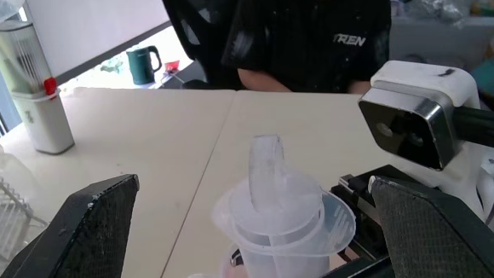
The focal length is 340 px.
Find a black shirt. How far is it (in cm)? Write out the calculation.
Location: (317, 43)
Edge pixels: (233, 23), (390, 23)
Apparent size = 390 - 233 = 157 px
True size: about 43.9 cm
Distance = focal length * true size / apparent size = 340 * 43.9 / 157 = 95.1 cm
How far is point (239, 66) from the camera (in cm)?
96.7
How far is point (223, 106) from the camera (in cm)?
64.1
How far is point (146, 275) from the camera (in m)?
0.333
